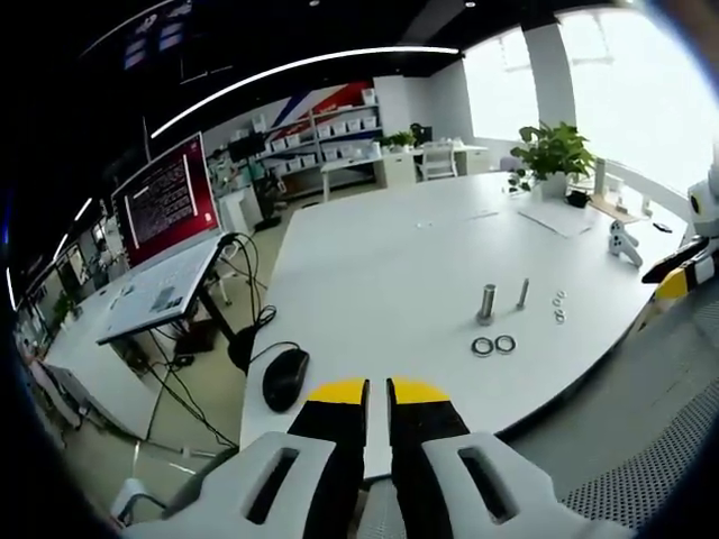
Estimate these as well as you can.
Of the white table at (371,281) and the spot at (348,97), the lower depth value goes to the white table at (371,281).
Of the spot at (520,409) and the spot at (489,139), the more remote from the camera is the spot at (489,139).
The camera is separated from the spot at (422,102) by 15.3 feet.
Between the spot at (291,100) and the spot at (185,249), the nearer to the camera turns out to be the spot at (185,249).
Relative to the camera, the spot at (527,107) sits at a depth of 7.7 feet.
